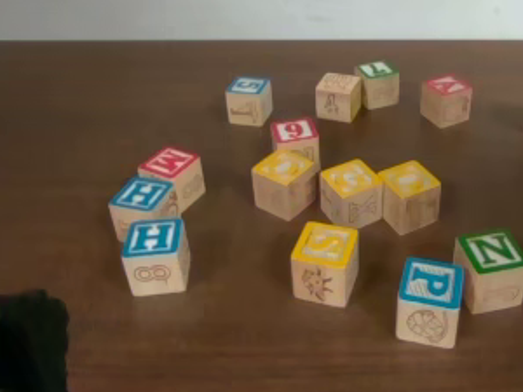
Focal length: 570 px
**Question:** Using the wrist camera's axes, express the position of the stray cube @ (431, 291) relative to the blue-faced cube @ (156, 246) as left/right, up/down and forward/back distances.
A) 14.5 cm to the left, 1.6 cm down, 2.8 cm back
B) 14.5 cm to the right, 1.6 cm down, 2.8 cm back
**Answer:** B

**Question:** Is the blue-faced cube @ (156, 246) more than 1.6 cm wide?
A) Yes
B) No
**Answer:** A

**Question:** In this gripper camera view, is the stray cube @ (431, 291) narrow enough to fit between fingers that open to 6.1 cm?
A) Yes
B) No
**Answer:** A

